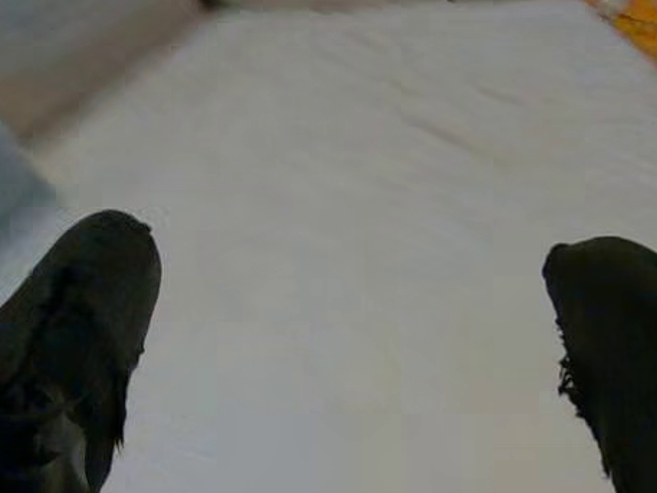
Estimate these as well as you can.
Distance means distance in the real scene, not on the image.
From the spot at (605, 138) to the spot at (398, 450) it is sixteen inches.
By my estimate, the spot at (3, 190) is eighteen inches from the camera.
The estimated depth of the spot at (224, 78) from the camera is thirty-one inches.
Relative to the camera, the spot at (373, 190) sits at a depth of twenty inches.
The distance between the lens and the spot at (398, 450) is twelve inches.
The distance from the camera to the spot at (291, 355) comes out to fourteen inches.
